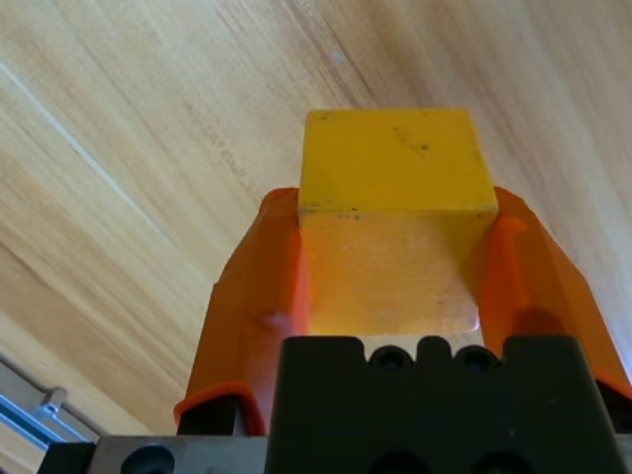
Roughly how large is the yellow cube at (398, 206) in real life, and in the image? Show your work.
Physical size ~ 5.4 cm
Edge pixels: (398, 110), (398, 333)
Size in pixels = 333 - 110 = 223 px
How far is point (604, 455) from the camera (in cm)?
6.5
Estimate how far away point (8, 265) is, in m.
0.246
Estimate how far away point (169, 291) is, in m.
0.254
